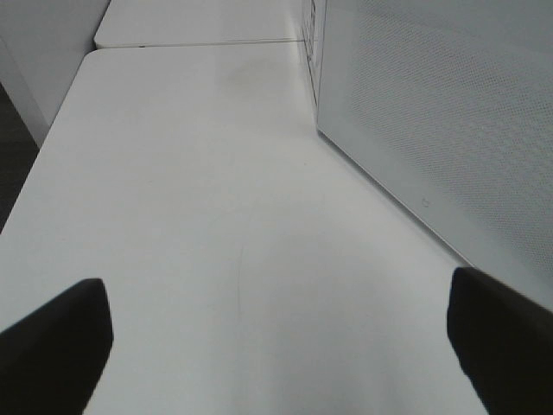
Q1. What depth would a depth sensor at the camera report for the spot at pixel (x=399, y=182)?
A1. about 44.6cm

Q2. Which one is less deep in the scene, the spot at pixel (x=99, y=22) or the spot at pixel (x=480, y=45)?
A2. the spot at pixel (x=480, y=45)

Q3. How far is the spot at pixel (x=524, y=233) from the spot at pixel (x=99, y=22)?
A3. about 72.3cm

